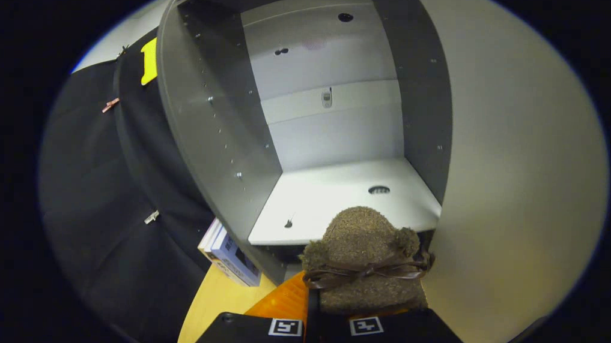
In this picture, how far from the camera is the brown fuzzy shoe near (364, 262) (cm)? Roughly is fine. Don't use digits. Eleven centimetres
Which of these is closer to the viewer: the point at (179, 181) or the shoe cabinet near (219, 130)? The shoe cabinet near (219, 130)
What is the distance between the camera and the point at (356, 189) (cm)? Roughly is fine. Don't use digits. Thirty-nine centimetres
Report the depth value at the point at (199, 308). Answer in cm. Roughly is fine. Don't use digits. Forty-three centimetres
